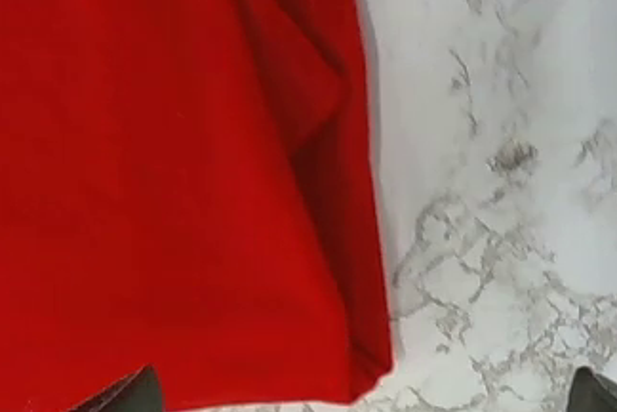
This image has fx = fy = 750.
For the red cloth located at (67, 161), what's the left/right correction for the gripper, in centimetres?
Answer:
9 cm left
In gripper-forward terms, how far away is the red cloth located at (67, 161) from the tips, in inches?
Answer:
4 in
